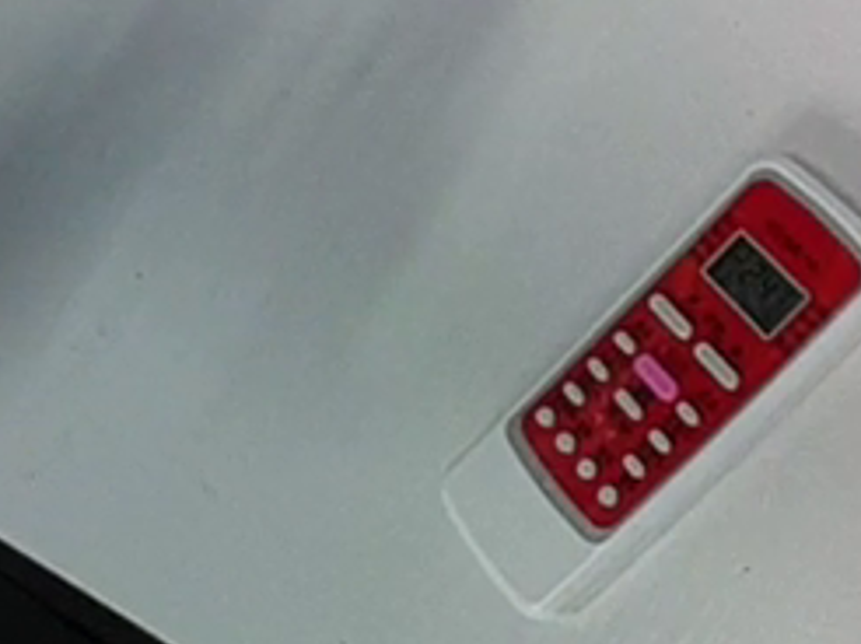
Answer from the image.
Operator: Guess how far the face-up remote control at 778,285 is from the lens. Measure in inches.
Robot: 11.2 inches
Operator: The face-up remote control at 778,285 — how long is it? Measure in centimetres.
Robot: 13.2 centimetres
